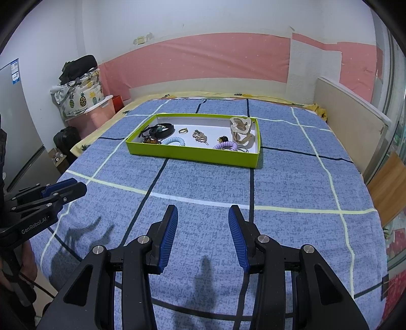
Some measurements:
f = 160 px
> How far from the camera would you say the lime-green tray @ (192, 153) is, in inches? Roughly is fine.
Approximately 11 in
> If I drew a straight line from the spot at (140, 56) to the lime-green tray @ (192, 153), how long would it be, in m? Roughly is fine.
Approximately 1.68 m
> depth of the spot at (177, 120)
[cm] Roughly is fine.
Approximately 41 cm
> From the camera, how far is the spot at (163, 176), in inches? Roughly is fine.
Approximately 11 in
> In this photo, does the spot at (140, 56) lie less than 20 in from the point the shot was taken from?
No
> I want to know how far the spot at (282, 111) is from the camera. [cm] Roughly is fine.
Approximately 45 cm
